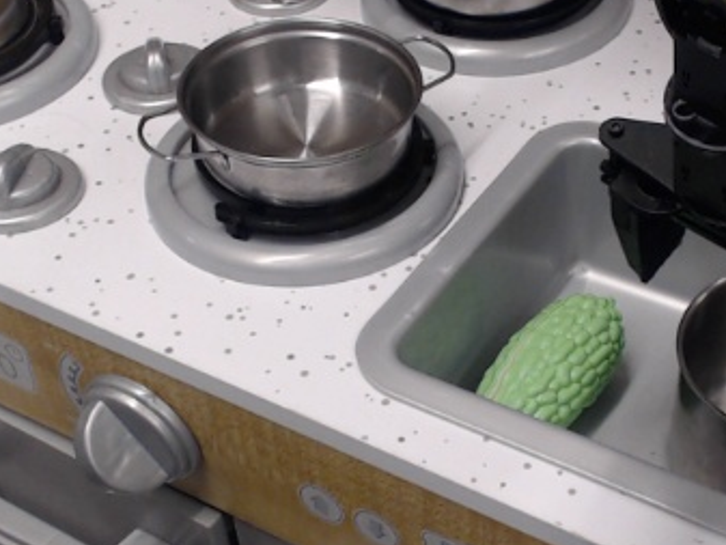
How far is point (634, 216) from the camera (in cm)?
47.8
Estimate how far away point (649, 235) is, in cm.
49.5
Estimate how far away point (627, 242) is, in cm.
49.6
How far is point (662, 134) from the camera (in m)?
0.468
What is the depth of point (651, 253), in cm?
50.6
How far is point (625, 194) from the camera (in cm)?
47.5
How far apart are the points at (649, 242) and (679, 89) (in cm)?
9.7
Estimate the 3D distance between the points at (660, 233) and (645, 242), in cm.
1.1
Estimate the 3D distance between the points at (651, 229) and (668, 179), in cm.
3.8
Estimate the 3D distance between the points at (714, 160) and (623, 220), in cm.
6.6
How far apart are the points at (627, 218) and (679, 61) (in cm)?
9.2
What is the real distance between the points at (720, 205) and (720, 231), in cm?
2.5
